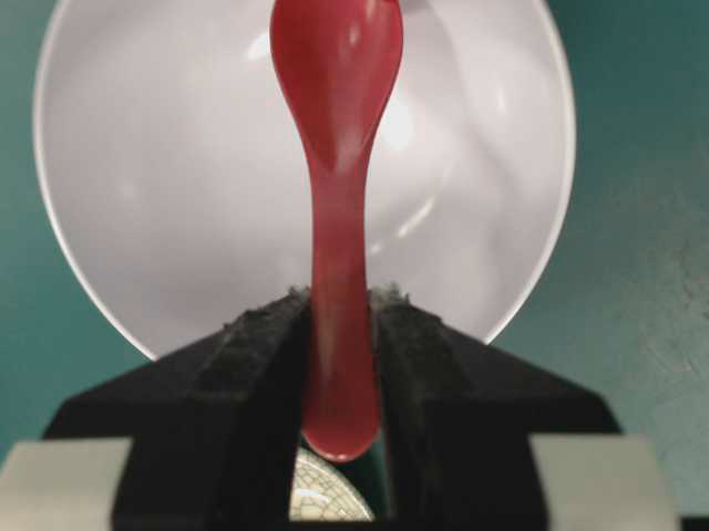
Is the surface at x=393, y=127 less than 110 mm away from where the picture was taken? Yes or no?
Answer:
no
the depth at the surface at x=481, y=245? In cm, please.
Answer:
23.0 cm
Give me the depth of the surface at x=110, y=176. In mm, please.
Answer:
243 mm
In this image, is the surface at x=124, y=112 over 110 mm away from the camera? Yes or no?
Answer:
yes
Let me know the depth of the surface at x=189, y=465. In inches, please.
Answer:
2.9 in
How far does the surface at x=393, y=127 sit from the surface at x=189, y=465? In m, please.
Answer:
0.198 m
